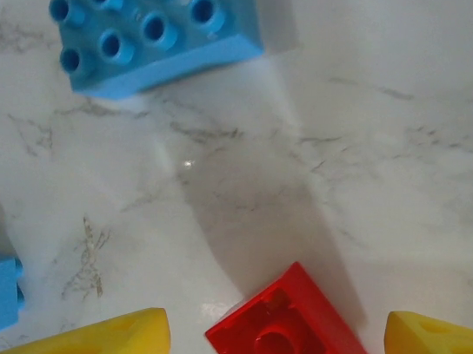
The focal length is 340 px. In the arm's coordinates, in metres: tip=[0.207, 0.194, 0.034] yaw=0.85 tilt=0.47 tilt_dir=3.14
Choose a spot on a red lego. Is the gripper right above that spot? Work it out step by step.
Red lego: at (286, 344)
Spot straight below the gripper: (282, 321)
Gap right in the picture ≈ 0.001 m
Gap up in the picture ≈ -0.009 m
Picture right, in the arm's axes = (cos(yaw), sin(yaw)) = (cos(0.85), sin(0.85)) = (0.660, 0.751)
Picture up, in the arm's axes = (-sin(yaw), cos(yaw)) = (-0.751, 0.660)
Move = gap right · picture right + gap up · picture up = 0.001 · (0.660, 0.751) + (-0.009) · (-0.751, 0.660) = (0.007, -0.005) m
New position = tip + move = (0.207, 0.194) + (0.007, -0.005) = (0.214, 0.189) m
Distance to move = √(0.007² + (-0.005)²) = 0.009 m
Lined up (within 0.02 m)? 0.009 < 0.02, so yes
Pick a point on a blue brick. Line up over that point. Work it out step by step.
Blue brick: at (133, 37)
Spot straight below the gripper: (282, 321)
Gap right in the picture ≈ -0.046 m
Gap up in the picture ≈ 0.082 m
Picture right, in the arm's axes = (cos(yaw), sin(yaw)) = (cos(0.85), sin(0.85)) = (0.660, 0.751)
Picture up, in the arm's axes = (-sin(yaw), cos(yaw)) = (-0.751, 0.660)
Move = gap right · picture right + gap up · picture up = -0.046 · (0.660, 0.751) + 0.082 · (-0.751, 0.660) = (-0.092, 0.020) m
New position = tip + move = (0.207, 0.194) + (-0.092, 0.020) = (0.115, 0.214) m
Distance to move = √((-0.092)² + 0.020²) = 0.094 m
Lined up before moving (within 0.02 m)? 0.094 ≥ 0.02, so no
